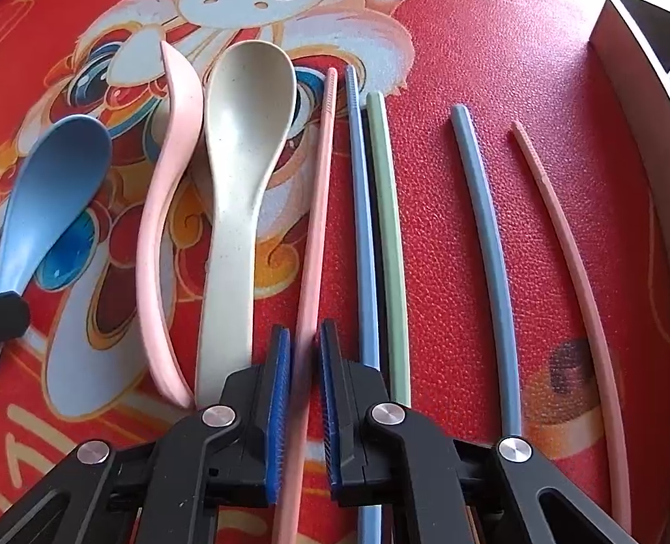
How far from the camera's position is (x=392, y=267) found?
131mm

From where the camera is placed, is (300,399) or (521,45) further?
(521,45)

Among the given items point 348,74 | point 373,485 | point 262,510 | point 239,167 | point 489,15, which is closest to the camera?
point 373,485

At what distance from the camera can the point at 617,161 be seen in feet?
0.486

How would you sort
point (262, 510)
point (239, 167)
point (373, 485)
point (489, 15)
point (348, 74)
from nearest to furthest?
point (373, 485), point (262, 510), point (239, 167), point (348, 74), point (489, 15)

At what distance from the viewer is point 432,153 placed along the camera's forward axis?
0.151 metres

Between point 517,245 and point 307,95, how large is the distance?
0.350ft

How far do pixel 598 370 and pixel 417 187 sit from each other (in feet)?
0.316

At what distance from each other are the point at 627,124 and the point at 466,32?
0.097 meters

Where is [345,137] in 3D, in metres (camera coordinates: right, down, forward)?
(0.005, -0.054, 0.154)

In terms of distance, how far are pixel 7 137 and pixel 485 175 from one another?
254 millimetres

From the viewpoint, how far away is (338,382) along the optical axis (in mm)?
92

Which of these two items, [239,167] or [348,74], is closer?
[239,167]

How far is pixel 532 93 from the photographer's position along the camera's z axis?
0.161m

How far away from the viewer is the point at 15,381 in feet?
0.410

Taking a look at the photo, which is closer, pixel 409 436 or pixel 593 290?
pixel 409 436

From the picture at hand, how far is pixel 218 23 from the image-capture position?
7.28 inches

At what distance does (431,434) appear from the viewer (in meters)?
0.075

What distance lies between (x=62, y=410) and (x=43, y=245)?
2.70 inches

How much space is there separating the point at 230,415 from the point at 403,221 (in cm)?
9.1

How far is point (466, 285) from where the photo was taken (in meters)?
0.133

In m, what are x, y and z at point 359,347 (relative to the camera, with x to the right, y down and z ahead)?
(0.008, 0.024, 0.125)

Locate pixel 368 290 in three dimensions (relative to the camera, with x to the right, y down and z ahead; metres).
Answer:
(0.011, 0.006, 0.129)
